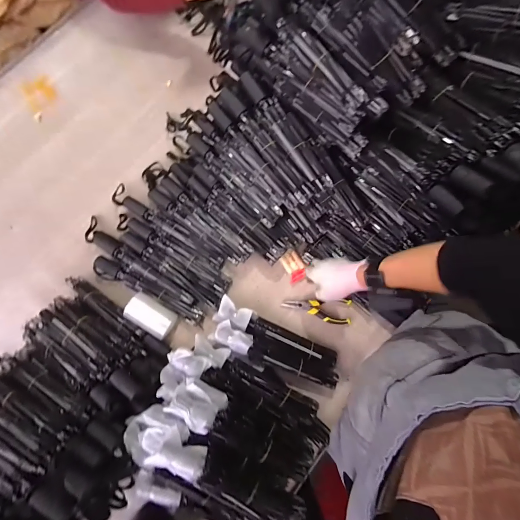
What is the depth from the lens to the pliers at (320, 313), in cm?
69.1
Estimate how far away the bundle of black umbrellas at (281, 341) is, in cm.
65.2
